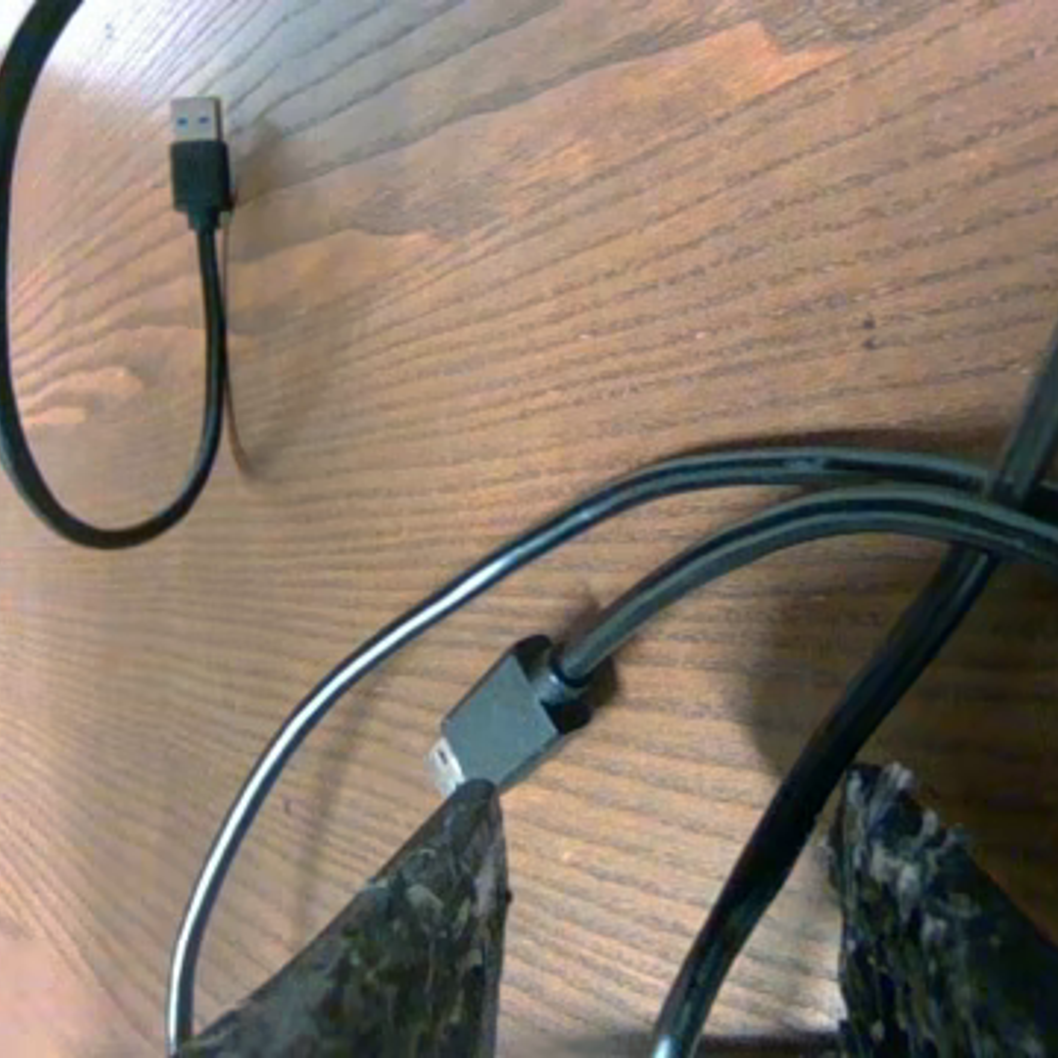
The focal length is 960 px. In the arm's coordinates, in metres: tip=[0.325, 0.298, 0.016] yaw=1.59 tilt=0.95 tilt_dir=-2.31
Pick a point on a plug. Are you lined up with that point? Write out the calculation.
Plug: at (524, 706)
Spot straight below the gripper: (732, 860)
Offset right in the picture ≈ -0.037 m
Offset up in the picture ≈ 0.016 m
Picture right, in the arm's axes = (cos(yaw), sin(yaw)) = (cos(1.59), sin(1.59)) = (-0.019, 1.000)
Picture up, in the arm's axes = (-sin(yaw), cos(yaw)) = (-1.000, -0.019)
Move = offset right × picture right + offset up × picture up = -0.037 × (-0.019, 1.000) + 0.016 × (-1.000, -0.019) = (-0.015, -0.037) m
Target = tip + move = (0.325, 0.298) + (-0.015, -0.037) = (0.310, 0.261) m
Length of the move = √((-0.015)² + (-0.037)²) = 0.040 m
Lined up (within 0.02 m)? 0.040 ≥ 0.02, so no
